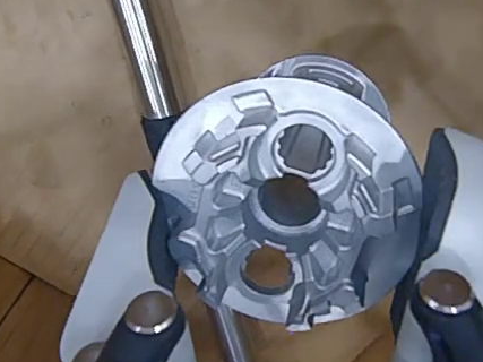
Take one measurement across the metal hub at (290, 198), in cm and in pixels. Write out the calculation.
Physical size ≈ 5.0 cm
Opposite edges: (241, 83), (341, 317)
Apparent size = √((341 − 241)² + (317 − 83)²) = 254 px
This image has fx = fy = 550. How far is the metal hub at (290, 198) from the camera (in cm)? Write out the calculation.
Distance from the camera = focal length × physical size ÷ apparent size = 550 × 5.0 ÷ 254 = 10.8 cm
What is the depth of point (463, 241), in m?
0.092
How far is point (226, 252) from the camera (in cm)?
10.4
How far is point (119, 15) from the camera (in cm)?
17.6
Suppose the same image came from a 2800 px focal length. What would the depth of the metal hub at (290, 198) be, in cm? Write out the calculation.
Distance from the camera = focal length × physical size ÷ apparent size = 2800 × 5.0 ÷ 254 = 55.1 cm
